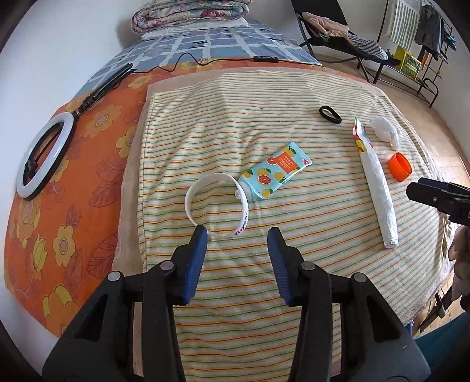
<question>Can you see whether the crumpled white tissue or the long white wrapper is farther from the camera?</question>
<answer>crumpled white tissue</answer>
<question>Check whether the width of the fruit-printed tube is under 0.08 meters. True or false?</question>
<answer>True</answer>
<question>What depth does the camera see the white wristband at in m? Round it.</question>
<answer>0.18</answer>
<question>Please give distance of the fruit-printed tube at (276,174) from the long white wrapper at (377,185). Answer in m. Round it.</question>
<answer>0.14</answer>
